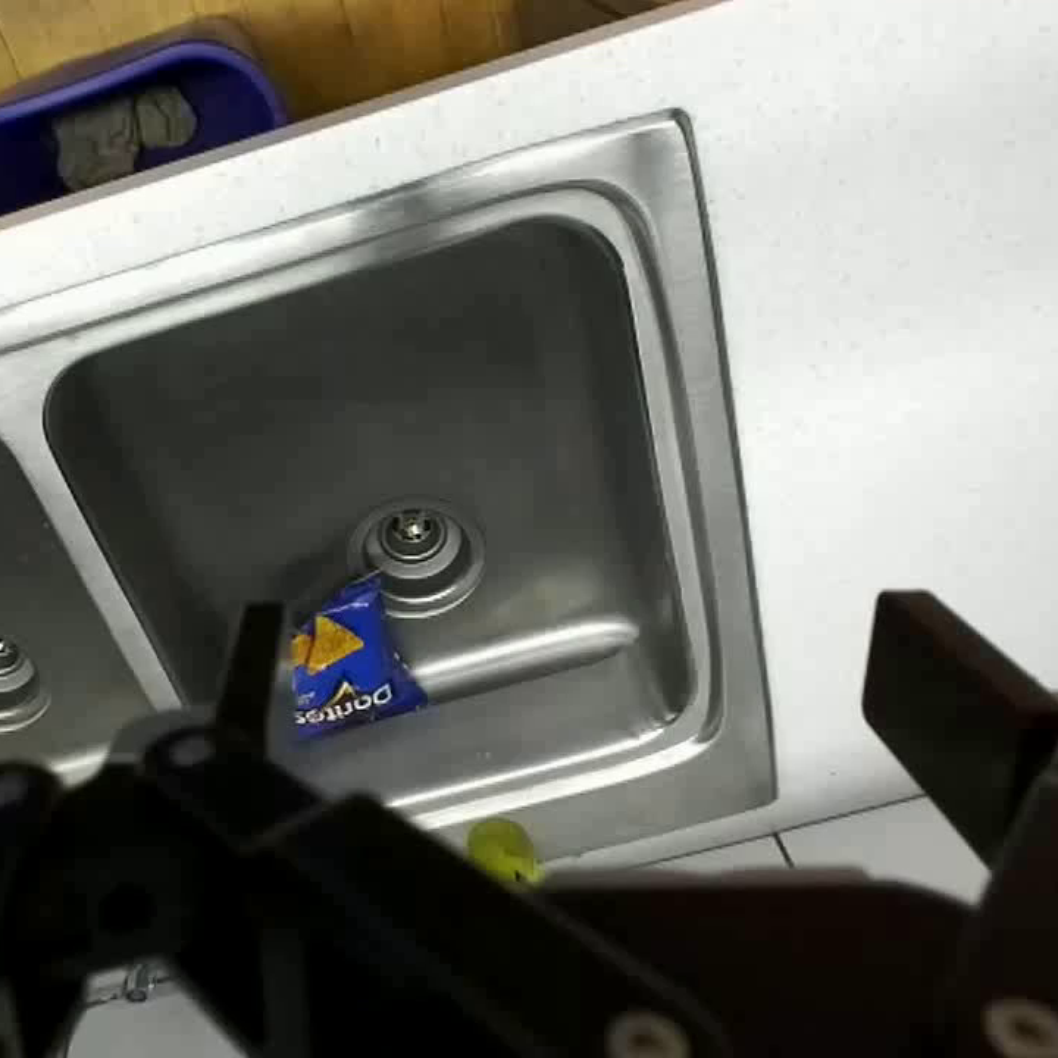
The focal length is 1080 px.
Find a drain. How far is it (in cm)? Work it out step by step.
Pixel: (418, 545)
Edges: (382, 507), (458, 601)
Size in pixels = √((458 − 382)² + (601 − 507)²) = 121 px
Physical size ≈ 9.9 cm
Distance from the camera = focal length × physical size ÷ size in pixels = 1080 × 9.9 ÷ 121 = 88.4 cm
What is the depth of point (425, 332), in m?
0.742
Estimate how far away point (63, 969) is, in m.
0.112
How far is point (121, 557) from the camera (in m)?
0.719
